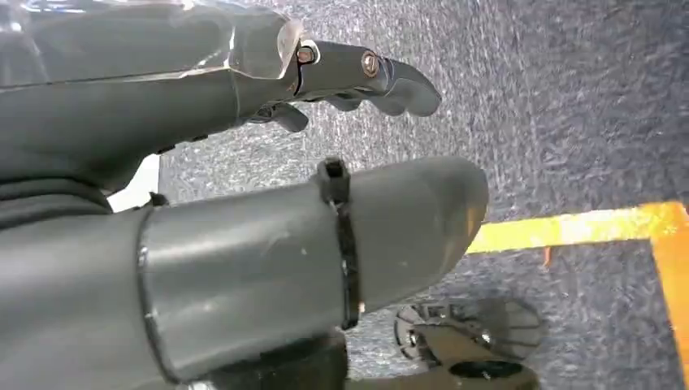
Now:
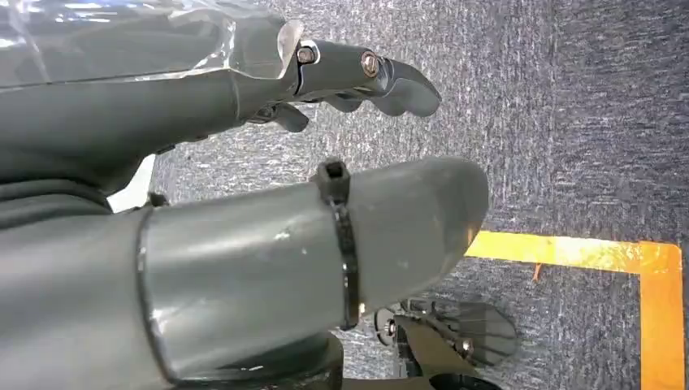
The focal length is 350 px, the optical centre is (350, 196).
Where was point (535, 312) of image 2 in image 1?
[554, 296]
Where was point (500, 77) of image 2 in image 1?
[472, 75]
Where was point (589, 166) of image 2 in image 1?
[575, 141]
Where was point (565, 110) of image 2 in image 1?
[540, 93]
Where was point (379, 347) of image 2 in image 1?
[405, 362]
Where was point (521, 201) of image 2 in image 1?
[517, 188]
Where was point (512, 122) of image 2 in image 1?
[492, 114]
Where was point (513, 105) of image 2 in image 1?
[489, 98]
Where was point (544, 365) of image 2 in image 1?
[576, 349]
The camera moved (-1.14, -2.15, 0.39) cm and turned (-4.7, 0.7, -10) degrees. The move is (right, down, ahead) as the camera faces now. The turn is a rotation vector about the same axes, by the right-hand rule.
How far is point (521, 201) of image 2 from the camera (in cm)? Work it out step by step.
Same point in image 1: (517, 188)
Lens distortion: small
Without the rotation = (517, 188) rotated by (4.7, -0.7, 10) degrees = (513, 188)
Shift in y = 188 - 201 = -13 px
Pixels from centre = 188 - 196 = -8 px
Depth = (focal length × move down - pixels from centre × move ahead) / shift = (350 × (-2.15) - (-8) × 0.39) / (-13) = (-752.5 - (-3.12)) / (-13) = -749.38 / (-13) = 57.6 cm
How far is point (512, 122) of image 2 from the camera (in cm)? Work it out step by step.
Same point in image 1: (492, 114)
Lens distortion: small
Without the rotation = (492, 114) rotated by (4.7, -0.7, 10) degrees = (505, 110)
Shift in y = 110 - 122 = -12 px
Pixels from centre = 110 - 196 = -86 px
Depth = (focal length × move down - pixels from centre × move ahead) / shift = (350 × (-2.15) - (-86) × 0.39) / (-12) = (-752.5 - (-33.54)) / (-12) = -718.96 / (-12) = 59.9 cm
